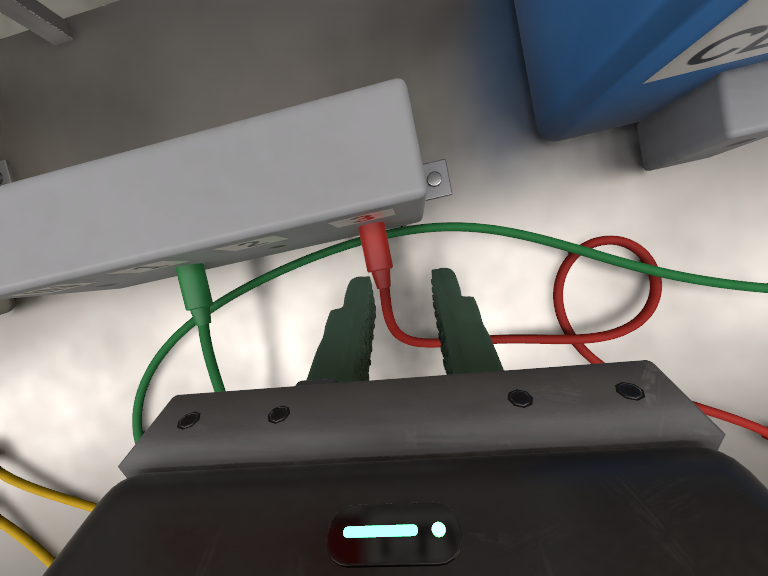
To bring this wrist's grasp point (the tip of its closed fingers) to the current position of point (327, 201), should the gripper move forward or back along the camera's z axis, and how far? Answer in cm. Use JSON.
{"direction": "back", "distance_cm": 2.3}

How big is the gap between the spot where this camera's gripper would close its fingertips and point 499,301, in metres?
0.093

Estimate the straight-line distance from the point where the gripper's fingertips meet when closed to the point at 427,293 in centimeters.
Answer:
6.9

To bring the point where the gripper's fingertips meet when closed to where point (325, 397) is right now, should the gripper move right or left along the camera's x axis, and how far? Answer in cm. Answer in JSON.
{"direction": "left", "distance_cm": 2.2}

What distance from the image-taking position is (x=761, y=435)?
212 millimetres

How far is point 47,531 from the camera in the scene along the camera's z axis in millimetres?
273

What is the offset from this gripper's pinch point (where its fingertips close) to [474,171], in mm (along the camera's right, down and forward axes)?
(51, -78, 57)

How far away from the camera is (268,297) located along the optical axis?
24.1 cm

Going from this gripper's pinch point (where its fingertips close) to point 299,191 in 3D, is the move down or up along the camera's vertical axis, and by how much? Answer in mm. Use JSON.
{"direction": "up", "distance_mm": 42}

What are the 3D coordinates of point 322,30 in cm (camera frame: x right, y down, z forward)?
(-4.1, -17.2, 22.3)

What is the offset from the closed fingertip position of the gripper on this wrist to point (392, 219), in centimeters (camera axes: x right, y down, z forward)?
(-0.4, -3.9, 2.1)

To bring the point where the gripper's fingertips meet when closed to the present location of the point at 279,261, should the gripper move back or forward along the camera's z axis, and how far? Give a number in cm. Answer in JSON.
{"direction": "forward", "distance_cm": 7.4}

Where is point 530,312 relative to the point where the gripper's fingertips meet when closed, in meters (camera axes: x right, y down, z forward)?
(0.089, 0.015, 0.061)

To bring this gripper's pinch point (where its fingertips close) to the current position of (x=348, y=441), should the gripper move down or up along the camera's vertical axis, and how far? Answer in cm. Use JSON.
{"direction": "down", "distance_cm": 2.8}

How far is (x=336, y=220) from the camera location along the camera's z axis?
0.150m

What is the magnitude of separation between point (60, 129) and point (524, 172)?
333mm

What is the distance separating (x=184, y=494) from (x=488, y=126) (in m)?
0.237

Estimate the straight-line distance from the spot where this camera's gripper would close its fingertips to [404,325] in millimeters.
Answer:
74

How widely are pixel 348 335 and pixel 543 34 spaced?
0.191 m

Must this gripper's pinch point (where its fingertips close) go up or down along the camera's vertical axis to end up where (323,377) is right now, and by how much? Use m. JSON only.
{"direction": "down", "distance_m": 0.025}
